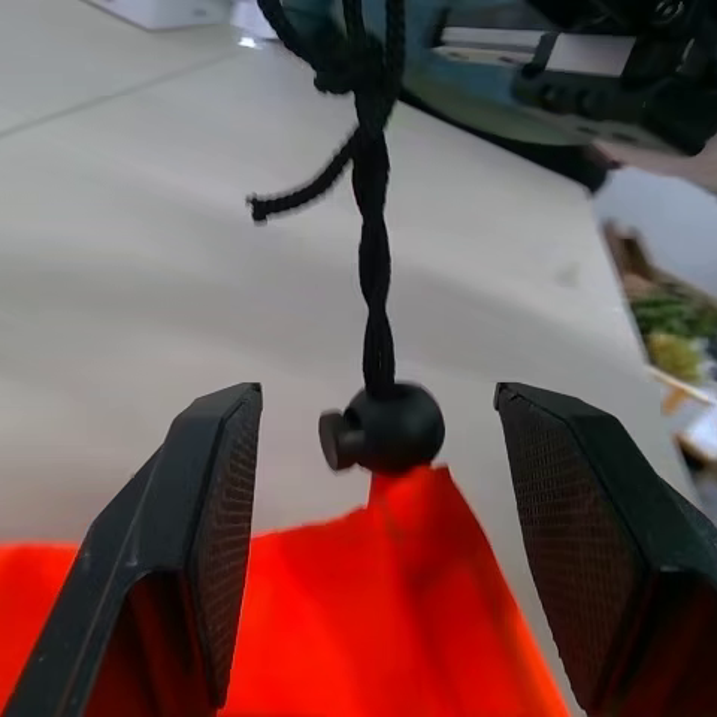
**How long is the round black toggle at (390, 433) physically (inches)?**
About 0.9 inches.

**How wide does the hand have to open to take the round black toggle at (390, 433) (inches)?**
About 0.6 inches.

